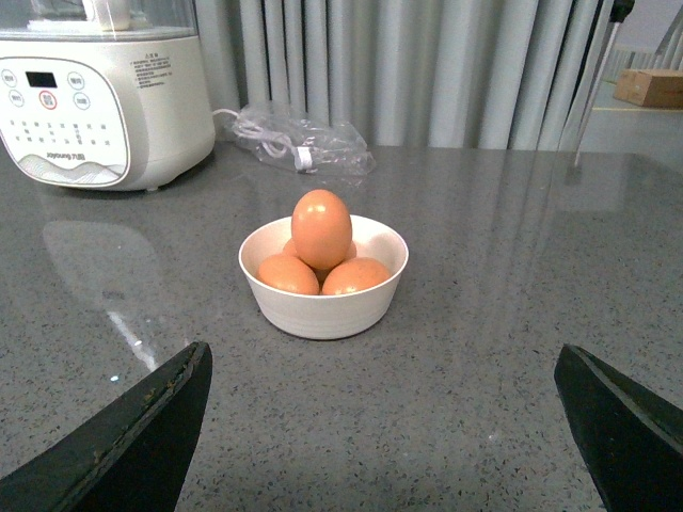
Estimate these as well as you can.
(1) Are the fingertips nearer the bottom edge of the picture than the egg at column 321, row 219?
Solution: yes
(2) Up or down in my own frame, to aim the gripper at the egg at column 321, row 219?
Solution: down
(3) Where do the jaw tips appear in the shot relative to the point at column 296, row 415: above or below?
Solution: above
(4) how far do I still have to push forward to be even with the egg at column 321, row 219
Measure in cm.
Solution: roughly 18.2 cm
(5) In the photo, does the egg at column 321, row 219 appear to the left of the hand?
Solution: yes
